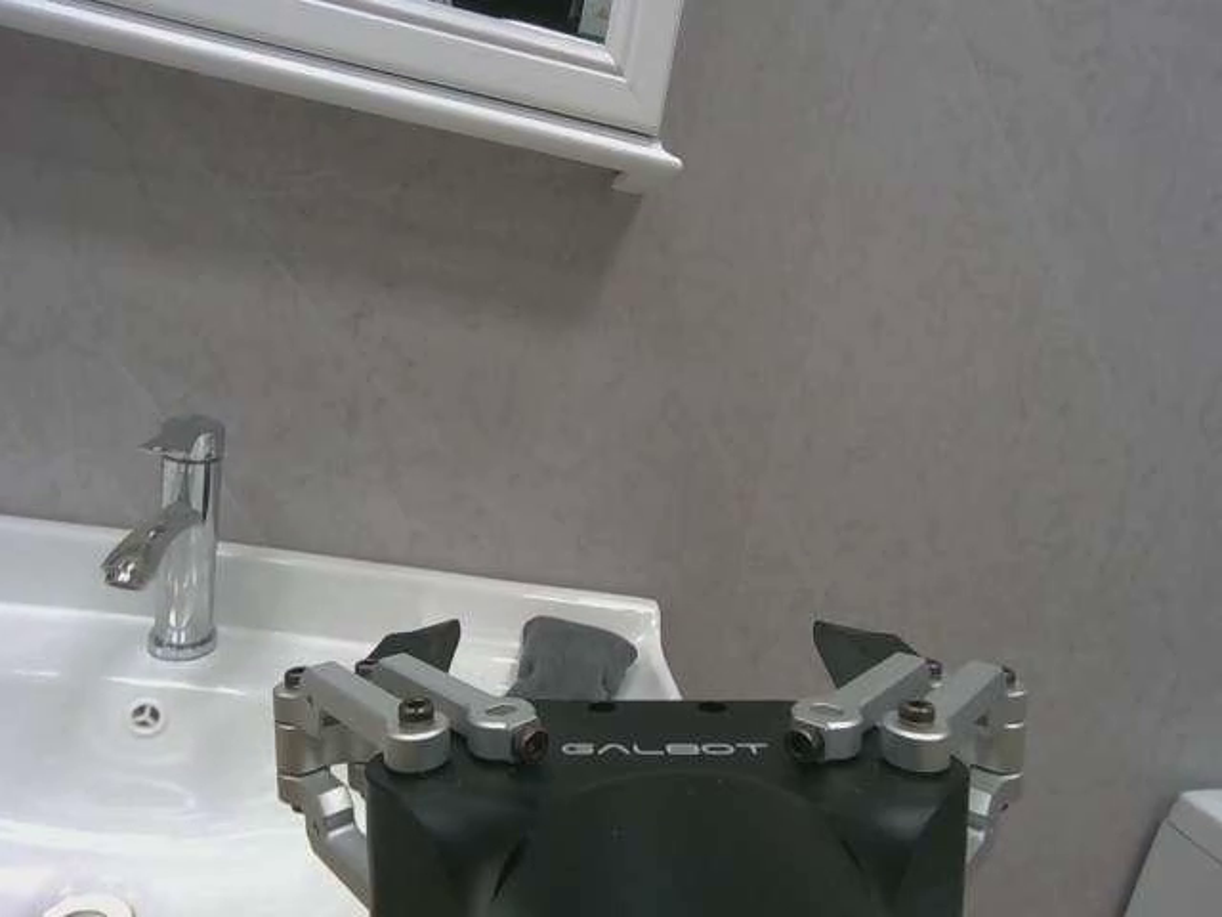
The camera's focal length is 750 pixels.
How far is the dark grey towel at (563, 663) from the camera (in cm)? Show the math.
Actual size ~ 8.8 cm
Edges: (521, 654), (624, 678)
Size in pixels = sqrt((624 - 521)**2 + (678 - 654)**2) = 106 px
Depth = focal length * actual size / size in pixels = 750 * 8.8 / 106 = 62.3 cm
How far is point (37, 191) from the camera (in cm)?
58.0
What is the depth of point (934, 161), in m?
0.676
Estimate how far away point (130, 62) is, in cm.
56.9
